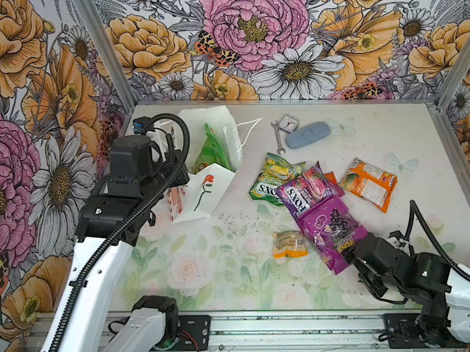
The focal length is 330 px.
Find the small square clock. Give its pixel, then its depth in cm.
(289, 124), 114.0 cm
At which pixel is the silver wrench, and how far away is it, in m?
(275, 125), 1.156 m
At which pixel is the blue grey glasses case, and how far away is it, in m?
(307, 135), 1.103 m
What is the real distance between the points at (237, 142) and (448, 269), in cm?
51.4
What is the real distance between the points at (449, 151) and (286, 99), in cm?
60.9
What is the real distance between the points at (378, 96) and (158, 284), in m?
0.983
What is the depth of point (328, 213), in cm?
87.6
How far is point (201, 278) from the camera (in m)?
0.830
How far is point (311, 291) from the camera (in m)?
0.817
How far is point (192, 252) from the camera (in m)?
0.872
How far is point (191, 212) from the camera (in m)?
0.885
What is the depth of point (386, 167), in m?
1.047
